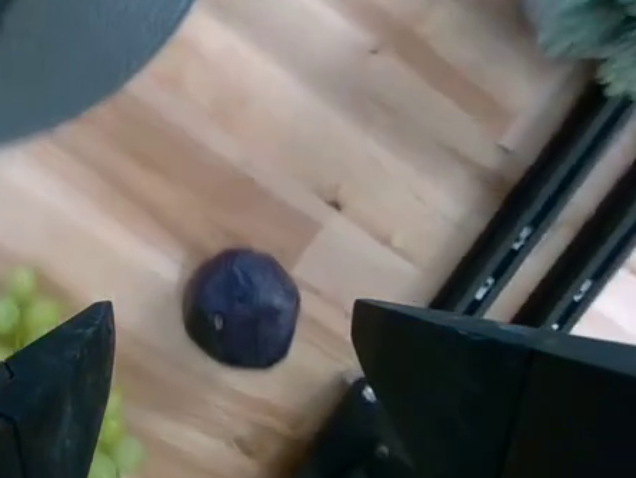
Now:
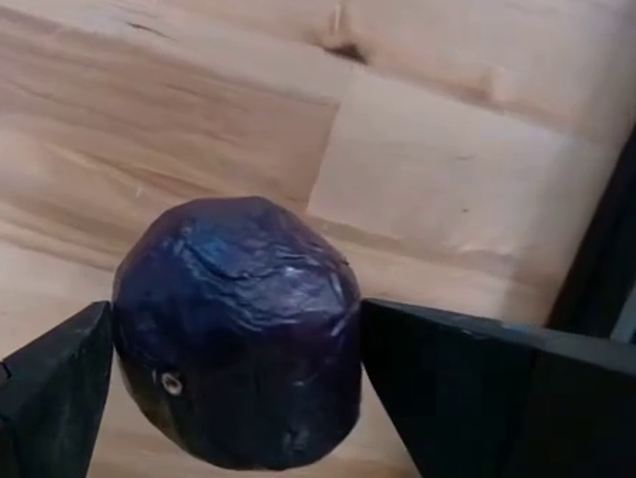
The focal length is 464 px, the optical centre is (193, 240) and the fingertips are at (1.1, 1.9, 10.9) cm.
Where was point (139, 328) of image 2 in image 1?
[209, 295]
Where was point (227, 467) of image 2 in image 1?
[232, 362]
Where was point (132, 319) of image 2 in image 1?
[207, 291]
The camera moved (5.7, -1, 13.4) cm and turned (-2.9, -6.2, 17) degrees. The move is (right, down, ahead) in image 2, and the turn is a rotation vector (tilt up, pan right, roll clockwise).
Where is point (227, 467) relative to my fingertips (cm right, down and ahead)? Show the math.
Same point in image 1: (232, 362)
Lens distortion: small
Without the rotation = (232, 362) rotated by (2.9, 6.2, -17) degrees = (313, 315)
Disparity in y = 315 − 467 = -152 px
Pixels from centre = 315 − 240 = 75 px
Depth = (focal length × move down − pixels from centre × move ahead) / disparity = (464 × (-1) − 75 × 13.4) / (-152) = (-464 − 1005) / (-152) = -1469 / (-152) = 9.7 cm
Right of the camera = (x − centre x) × depth / focal length = (227 − 193) × 9.7 / 464 = 0.7 cm
Down from the camera = (y − centre y) × depth / focal length = (467 − 240) × 9.7 / 464 = 4.7 cm
From the fingertips = (right, down, depth) − fingertips = (0.7, 4.7, 9.7) − (1.1, 1.9, 10.9) = (-0.4, 2.8, -1.2) cm
Is that point where the fingertips would close? no
